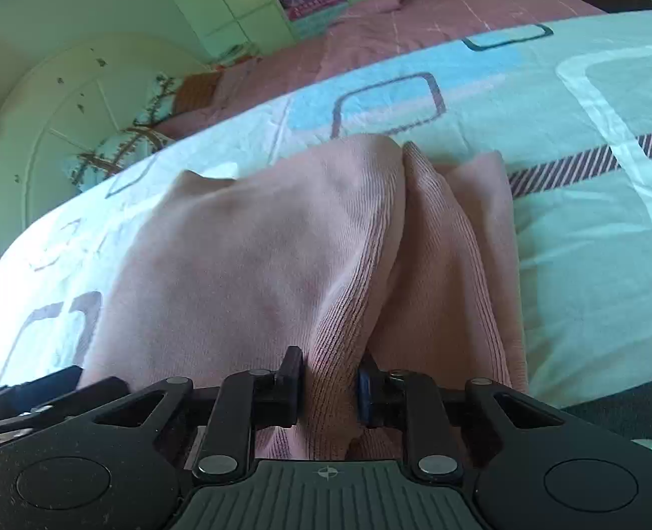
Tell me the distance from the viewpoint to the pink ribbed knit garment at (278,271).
7.0 inches

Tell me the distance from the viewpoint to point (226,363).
6.2 inches

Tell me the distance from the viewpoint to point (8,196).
36.0 inches

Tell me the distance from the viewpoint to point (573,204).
7.1 inches

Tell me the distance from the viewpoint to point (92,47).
49.5 inches

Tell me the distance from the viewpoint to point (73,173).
46.3 inches

